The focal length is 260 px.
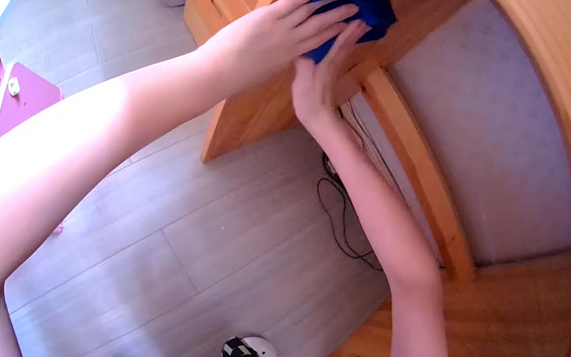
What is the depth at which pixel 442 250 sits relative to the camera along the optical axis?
0.560 m

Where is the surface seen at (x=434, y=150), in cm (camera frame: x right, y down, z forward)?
(34.2, -6.4, 52.4)

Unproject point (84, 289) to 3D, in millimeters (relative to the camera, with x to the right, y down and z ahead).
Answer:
(-434, 241, 393)

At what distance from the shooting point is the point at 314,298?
23.78 inches

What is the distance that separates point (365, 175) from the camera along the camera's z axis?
0.945 ft

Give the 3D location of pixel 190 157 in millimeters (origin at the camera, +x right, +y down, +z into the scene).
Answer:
(-226, -50, 583)

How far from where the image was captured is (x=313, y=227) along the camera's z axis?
0.661 metres

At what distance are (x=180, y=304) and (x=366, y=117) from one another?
2.306ft

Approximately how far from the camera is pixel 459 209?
51.9 cm

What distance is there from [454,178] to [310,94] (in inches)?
17.61

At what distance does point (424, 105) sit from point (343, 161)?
0.352 m

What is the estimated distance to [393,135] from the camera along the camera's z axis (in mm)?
580

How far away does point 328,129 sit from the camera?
298 mm

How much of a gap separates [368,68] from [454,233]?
44.5 centimetres

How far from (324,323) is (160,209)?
49.4 centimetres

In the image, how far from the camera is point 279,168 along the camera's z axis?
66.1 centimetres

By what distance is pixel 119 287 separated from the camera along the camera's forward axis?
43.3 centimetres

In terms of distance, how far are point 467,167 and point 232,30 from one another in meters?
0.567
